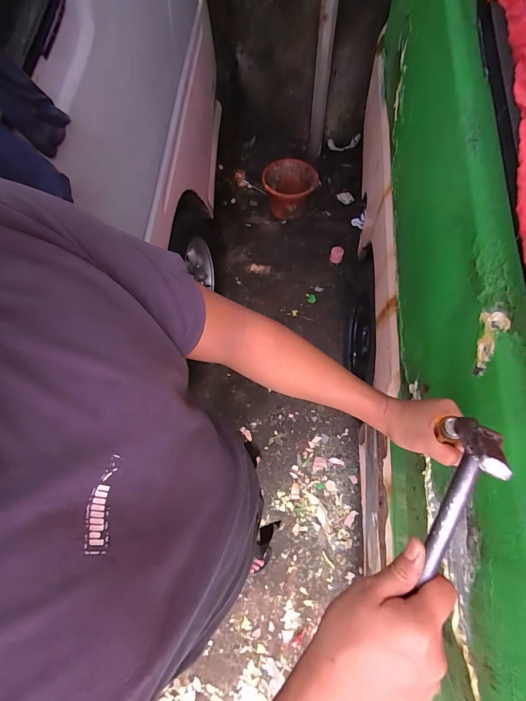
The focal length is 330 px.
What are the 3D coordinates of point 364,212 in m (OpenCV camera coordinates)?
(0.323, -0.439, 1.043)

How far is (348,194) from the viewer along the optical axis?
1701 millimetres

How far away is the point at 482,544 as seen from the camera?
1.224 ft

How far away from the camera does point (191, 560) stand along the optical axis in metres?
0.26

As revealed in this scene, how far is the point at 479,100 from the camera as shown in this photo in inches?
17.07

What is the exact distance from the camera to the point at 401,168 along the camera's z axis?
727 mm

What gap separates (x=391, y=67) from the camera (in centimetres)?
77.5

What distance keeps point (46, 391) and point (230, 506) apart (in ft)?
0.72

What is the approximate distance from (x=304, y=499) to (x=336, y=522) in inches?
5.40

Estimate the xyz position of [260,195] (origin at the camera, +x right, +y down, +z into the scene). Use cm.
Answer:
(-1.1, -83.3, 176.8)

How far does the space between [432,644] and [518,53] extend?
1.902 feet

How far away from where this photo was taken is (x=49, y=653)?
0.477 ft

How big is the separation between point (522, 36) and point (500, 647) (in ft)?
2.16

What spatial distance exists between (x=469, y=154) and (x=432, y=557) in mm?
491

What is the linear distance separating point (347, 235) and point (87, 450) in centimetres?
164.6

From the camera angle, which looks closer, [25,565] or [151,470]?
[25,565]

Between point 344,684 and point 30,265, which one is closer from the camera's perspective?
point 30,265

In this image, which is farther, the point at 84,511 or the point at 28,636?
the point at 84,511

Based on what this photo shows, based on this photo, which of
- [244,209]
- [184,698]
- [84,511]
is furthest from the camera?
[244,209]

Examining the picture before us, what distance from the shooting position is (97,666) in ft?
0.52

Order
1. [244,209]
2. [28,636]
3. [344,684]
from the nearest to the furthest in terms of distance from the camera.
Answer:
[28,636]
[344,684]
[244,209]

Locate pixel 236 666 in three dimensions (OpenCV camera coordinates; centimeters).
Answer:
(-8.7, 105.7, 109.8)

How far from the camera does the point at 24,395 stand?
175 millimetres
